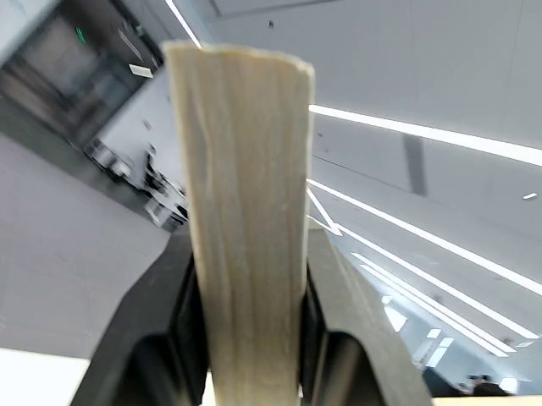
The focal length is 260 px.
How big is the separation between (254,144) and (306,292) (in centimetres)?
3.7

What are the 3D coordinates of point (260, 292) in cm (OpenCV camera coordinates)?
(-0.2, 1.9, 6.1)

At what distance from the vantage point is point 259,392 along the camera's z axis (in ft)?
0.231

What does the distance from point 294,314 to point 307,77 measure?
53 millimetres

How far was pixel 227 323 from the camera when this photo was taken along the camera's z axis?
6.4 cm

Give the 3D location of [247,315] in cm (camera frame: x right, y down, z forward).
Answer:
(-0.5, 2.5, 6.3)

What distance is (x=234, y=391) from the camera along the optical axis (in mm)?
71

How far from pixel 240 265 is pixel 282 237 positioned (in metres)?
0.012

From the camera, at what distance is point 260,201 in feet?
0.185

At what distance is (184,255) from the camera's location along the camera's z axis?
0.223 feet

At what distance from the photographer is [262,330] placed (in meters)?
0.064

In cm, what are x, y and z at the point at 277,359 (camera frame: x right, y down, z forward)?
(0.3, 3.8, 6.7)

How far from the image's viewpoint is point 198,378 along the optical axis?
0.062 metres

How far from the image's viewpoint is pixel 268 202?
0.056 meters

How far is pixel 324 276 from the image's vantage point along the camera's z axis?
61 millimetres

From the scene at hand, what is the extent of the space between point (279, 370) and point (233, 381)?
1.3 cm

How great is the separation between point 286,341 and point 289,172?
0.139 ft

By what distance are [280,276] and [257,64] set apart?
0.046 m
